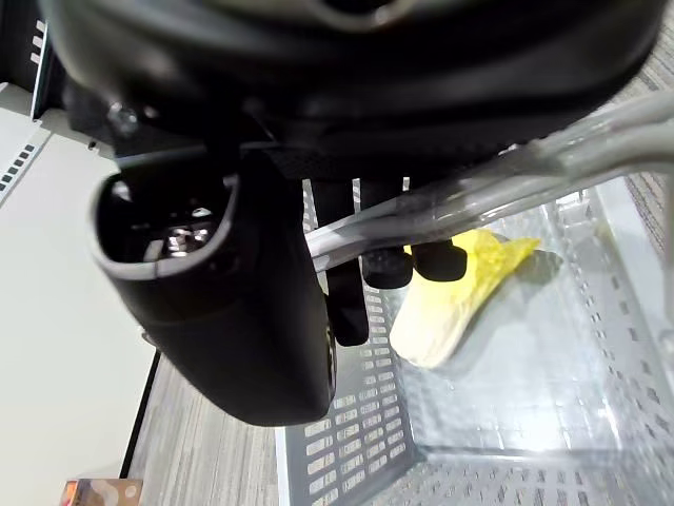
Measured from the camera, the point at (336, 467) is 256 mm away.
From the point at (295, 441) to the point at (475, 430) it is 174 mm.
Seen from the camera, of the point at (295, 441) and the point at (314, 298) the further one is the point at (295, 441).
